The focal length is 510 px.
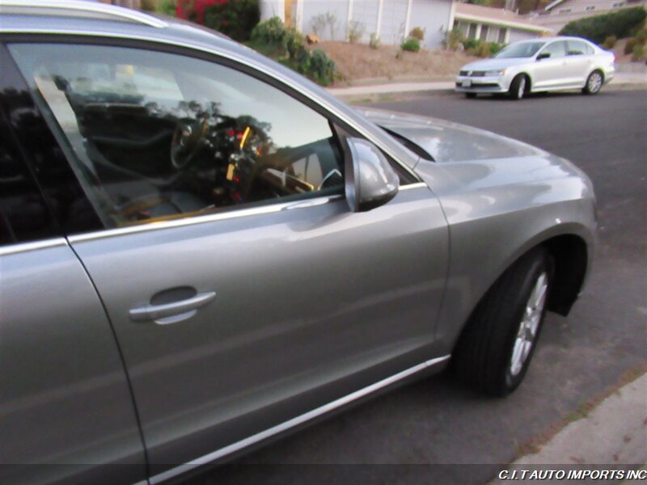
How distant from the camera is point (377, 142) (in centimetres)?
195

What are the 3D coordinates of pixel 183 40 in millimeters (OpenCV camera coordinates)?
(-447, -645, 1610)

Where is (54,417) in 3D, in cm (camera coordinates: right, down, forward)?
(-74, 48, 139)

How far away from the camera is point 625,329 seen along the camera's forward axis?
322 cm

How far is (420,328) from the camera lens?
7.06 ft

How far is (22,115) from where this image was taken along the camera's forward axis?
4.51ft

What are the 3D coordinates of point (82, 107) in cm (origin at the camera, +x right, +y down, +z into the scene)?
(-75, -42, 158)

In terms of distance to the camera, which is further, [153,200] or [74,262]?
[153,200]

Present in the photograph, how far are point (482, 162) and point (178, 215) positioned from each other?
57.0 inches

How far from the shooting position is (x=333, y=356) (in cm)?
194

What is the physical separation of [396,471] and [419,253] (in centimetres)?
99

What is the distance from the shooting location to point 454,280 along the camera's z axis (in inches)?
83.7

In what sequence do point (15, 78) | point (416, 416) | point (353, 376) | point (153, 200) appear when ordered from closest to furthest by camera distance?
point (15, 78) < point (153, 200) < point (353, 376) < point (416, 416)

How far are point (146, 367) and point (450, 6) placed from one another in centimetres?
2543

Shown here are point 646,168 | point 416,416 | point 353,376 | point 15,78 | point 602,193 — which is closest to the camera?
point 15,78

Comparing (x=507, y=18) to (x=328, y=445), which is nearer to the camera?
(x=328, y=445)

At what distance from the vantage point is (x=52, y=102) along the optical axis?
146 cm

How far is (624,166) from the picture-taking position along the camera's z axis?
6.96 metres

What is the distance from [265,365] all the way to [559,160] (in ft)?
6.50

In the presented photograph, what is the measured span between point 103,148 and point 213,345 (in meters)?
0.73

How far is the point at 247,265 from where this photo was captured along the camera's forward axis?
1.60 meters

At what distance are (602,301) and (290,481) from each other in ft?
8.48
